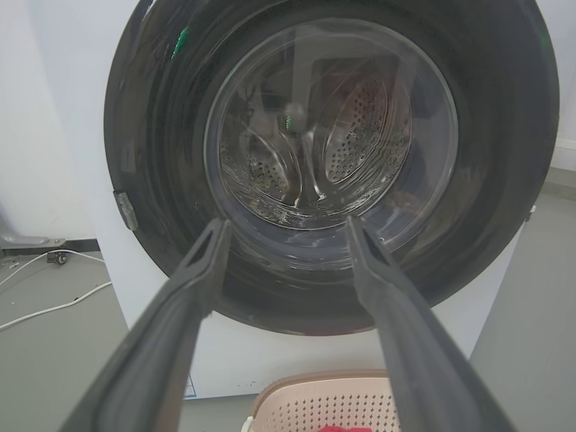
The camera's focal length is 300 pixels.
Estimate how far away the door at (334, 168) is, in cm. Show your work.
Actual size ≈ 49.1 cm
Opposite edges: (108, 168), (548, 168)
Size in the image = 548 − 108 = 440 px
Distance = focal length × actual size ÷ size in the image = 300 × 49.1 ÷ 440 = 33.5 cm
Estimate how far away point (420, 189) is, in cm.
40.6
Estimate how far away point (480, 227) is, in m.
0.368
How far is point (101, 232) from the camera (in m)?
0.381
